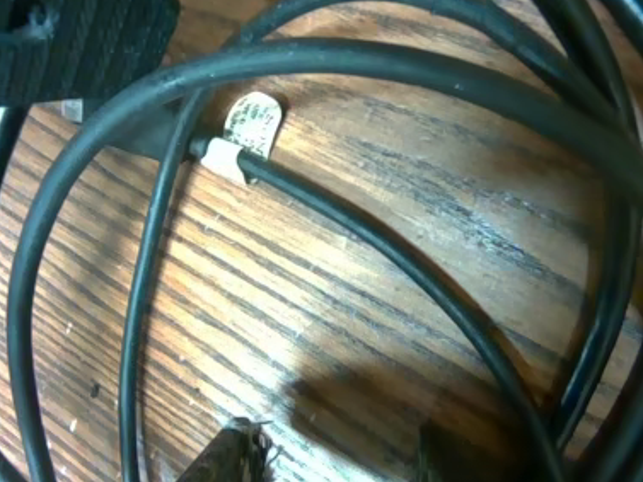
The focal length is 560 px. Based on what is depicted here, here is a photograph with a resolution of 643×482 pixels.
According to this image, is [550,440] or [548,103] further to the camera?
[550,440]

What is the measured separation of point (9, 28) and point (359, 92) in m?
0.052

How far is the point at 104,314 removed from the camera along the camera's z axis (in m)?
0.122

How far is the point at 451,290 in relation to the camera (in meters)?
0.093

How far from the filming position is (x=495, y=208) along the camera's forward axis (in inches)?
3.50

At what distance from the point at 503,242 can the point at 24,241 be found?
0.081m

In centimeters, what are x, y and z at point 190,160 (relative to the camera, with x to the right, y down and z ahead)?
(-2.6, -1.6, 11.0)

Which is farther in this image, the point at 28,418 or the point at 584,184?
the point at 28,418

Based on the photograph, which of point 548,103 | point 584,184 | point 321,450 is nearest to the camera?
point 548,103

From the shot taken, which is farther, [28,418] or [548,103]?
[28,418]

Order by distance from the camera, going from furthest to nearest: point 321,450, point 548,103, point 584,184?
point 321,450
point 584,184
point 548,103

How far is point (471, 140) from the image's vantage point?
0.089 metres

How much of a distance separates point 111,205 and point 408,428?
0.247 ft

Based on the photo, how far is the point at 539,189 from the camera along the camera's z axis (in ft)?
0.282

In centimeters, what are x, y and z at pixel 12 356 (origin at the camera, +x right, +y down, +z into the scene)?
(-5.9, 2.2, 10.9)

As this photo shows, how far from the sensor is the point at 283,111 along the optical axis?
0.102m

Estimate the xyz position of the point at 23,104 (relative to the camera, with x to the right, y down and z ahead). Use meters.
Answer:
(-0.038, -0.017, 0.072)

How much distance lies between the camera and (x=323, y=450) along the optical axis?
0.343ft

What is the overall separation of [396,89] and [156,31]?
4.0cm

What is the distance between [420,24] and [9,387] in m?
0.124

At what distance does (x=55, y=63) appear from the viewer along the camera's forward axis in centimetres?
6.9

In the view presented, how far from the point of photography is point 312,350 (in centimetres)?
10.3
